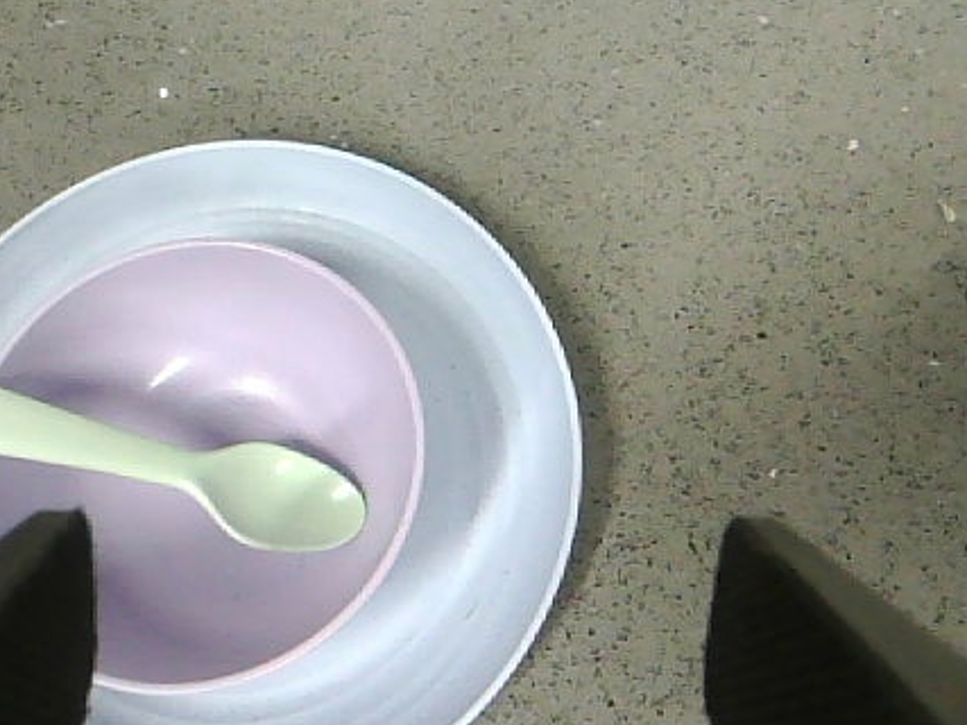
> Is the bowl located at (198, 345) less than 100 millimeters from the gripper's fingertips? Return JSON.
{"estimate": false}
